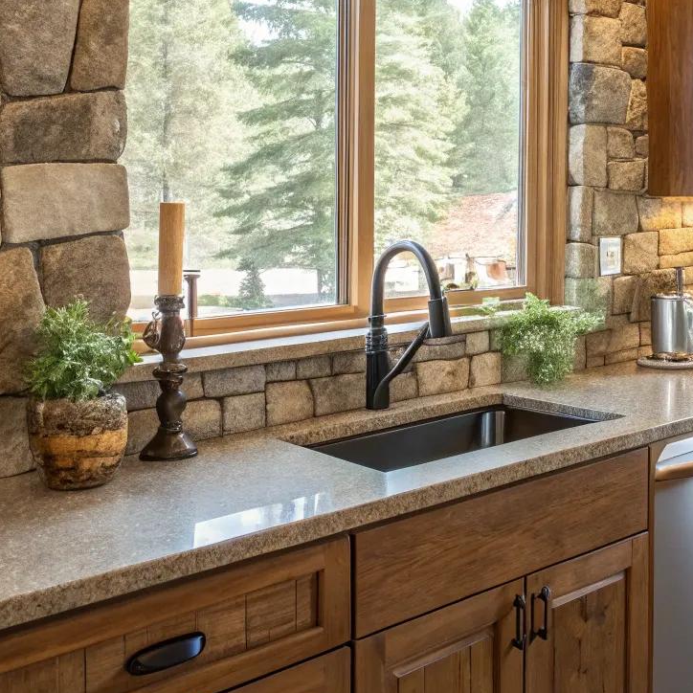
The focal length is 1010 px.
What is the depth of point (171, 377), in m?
1.938
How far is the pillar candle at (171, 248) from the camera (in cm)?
193.5
